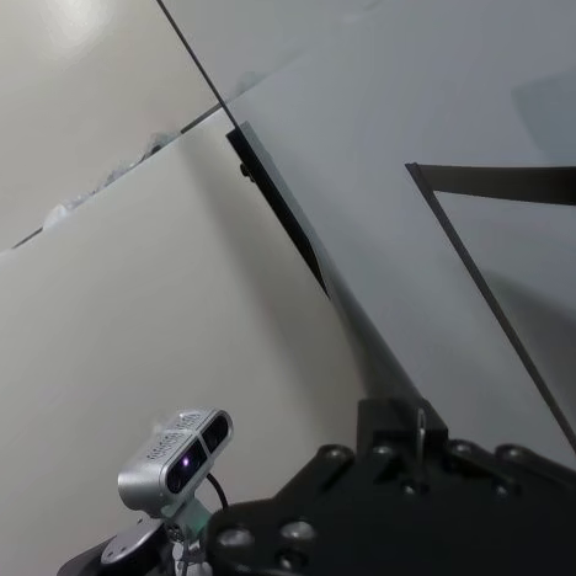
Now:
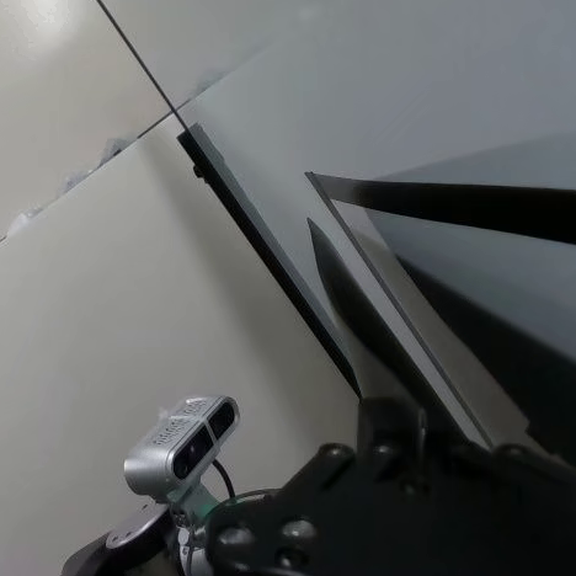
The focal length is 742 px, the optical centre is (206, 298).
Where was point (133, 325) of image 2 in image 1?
[167, 323]
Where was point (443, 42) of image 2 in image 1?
out of view
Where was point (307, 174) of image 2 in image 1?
[408, 165]
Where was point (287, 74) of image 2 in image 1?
[418, 61]
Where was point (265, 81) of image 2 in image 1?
[379, 71]
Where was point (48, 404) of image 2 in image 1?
[79, 398]
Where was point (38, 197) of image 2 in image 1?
[75, 192]
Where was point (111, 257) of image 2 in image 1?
[148, 254]
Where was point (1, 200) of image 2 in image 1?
[38, 193]
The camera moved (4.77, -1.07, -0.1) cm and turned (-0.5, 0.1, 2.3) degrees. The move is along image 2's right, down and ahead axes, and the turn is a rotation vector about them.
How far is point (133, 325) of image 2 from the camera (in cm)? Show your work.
Same point in image 1: (167, 323)
Lens distortion: small
With the camera's turn undone = (167, 323) rotated by (0.5, -0.1, -2.3) degrees = (167, 318)
Shift in x = 167 - 133 = 34 px
Pixels from centre = 167 - 206 = -39 px
Depth = (focal length · move right - pixels from centre · move ahead) / shift = (742 · 4.77 - (-39) · (-0.1)) / 34 = (3539.34 - 3.9) / 34 = 3535.44 / 34 = 104.0 cm
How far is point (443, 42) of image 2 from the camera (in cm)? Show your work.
Same point in image 1: out of view, so can't triangulate
Depth ≈ 16.4 cm
